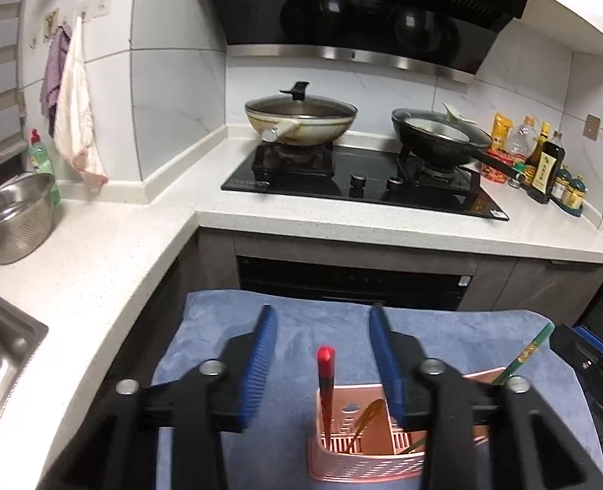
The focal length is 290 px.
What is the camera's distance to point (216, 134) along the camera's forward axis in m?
0.967

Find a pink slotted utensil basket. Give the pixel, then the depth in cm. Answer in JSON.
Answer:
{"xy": [359, 462], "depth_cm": 18.3}

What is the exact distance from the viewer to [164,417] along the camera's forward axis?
0.067 metres

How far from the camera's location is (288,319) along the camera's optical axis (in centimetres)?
45.1

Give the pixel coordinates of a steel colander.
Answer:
(12, 221)

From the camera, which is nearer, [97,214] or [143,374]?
[143,374]

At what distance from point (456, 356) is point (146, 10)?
88.9 centimetres

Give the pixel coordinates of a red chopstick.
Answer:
[326, 383]

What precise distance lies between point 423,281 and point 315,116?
0.488m

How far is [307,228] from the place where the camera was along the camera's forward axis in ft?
1.980

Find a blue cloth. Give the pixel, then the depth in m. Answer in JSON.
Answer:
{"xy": [301, 326], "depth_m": 0.442}

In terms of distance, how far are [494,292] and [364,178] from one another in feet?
1.570

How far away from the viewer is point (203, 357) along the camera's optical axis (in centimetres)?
38.2

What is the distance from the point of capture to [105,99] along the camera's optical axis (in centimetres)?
48.1

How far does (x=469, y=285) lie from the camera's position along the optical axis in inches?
26.45

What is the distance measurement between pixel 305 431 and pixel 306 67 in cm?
105.6

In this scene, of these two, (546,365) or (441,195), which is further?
(441,195)

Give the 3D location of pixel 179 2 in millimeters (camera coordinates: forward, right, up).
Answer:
(512, -329, 615)

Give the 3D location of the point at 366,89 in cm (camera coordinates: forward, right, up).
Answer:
(93.8, 22.8, 56.2)

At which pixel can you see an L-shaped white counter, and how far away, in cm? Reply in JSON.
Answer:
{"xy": [95, 259], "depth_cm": 44.7}

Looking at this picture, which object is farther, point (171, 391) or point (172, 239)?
point (172, 239)

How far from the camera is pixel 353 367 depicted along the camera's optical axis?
383 millimetres
